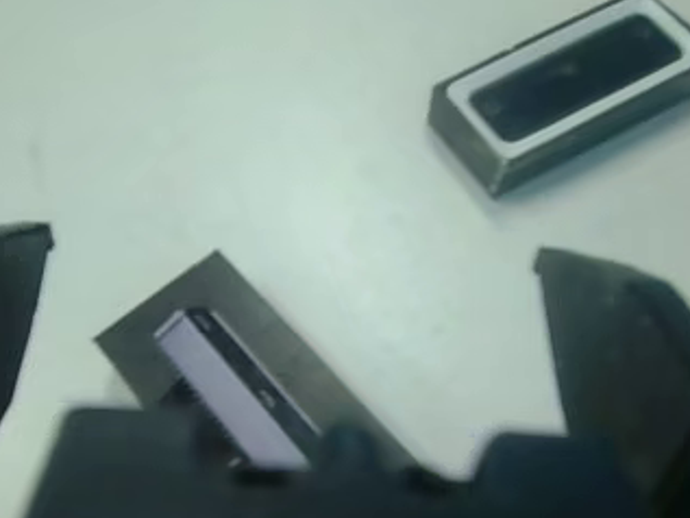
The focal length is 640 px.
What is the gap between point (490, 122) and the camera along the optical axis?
254 mm

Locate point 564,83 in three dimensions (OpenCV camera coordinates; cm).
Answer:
(8.5, -6.8, 26.3)

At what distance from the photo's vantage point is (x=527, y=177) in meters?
0.260

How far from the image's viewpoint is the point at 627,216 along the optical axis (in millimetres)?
256

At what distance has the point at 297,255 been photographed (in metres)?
0.250

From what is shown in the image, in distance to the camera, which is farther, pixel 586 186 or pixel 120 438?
pixel 586 186

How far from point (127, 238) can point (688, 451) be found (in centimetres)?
22.3

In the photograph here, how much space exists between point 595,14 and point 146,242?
205 millimetres

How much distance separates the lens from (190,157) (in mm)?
274

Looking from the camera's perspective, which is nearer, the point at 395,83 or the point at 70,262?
the point at 70,262

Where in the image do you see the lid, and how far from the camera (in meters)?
(214,373), 0.200 meters

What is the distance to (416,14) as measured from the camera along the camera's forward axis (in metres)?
0.313

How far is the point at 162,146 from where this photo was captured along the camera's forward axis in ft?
0.910

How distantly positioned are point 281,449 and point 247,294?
54mm

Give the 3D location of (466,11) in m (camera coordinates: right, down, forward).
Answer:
(0.056, -0.114, 0.312)

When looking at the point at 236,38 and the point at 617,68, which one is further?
the point at 236,38

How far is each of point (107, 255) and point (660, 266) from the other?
0.689 ft

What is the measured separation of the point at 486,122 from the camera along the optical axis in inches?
9.98
